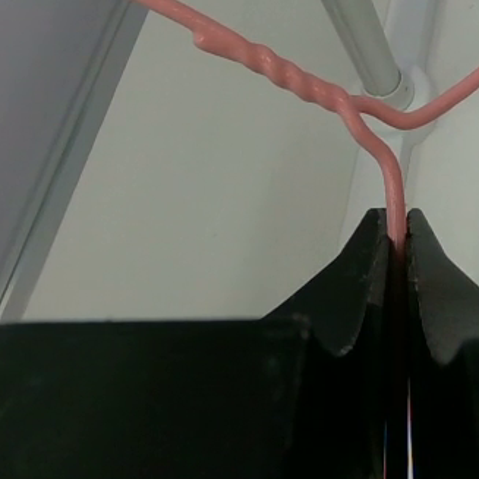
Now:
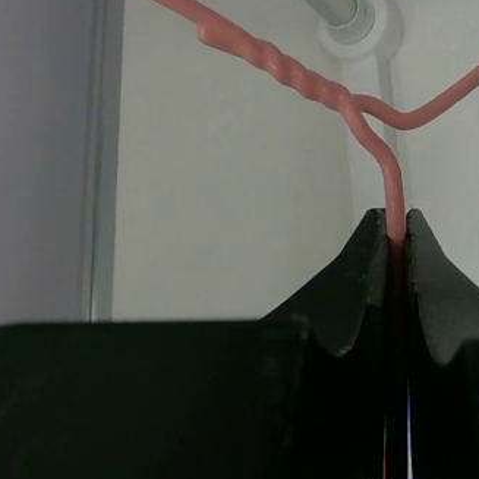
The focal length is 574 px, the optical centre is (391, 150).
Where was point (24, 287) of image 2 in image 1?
out of view
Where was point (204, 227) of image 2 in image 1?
[157, 259]
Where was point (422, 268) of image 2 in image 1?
on the gripper
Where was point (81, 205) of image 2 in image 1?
[31, 191]
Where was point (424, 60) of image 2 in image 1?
[450, 157]
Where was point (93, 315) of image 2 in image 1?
out of view
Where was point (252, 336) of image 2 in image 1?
on the gripper
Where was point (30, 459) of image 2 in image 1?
on the gripper
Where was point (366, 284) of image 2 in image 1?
on the gripper
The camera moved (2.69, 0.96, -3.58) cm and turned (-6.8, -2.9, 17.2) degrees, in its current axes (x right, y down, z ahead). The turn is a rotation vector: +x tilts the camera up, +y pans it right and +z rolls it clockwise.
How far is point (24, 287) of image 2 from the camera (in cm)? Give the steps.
Same point in image 1: out of view, so can't triangulate
Depth by eye: about 50.3 cm
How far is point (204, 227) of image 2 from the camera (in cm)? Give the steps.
Same point in image 1: (157, 259)
Lens distortion: small
With the camera's turn undone = (157, 259) rotated by (6.8, 2.9, -17.2) degrees = (225, 247)
Shift in x = 225 - 204 = 21 px
Pixels from centre = 225 - 391 = -166 px
Depth = (focal length * move right - pixels from centre * move ahead) / shift = (574 * 2.69 - (-166) * (-3.58)) / 21 = (1544.06 - 594.28) / 21 = 949.78 / 21 = 45.2 cm
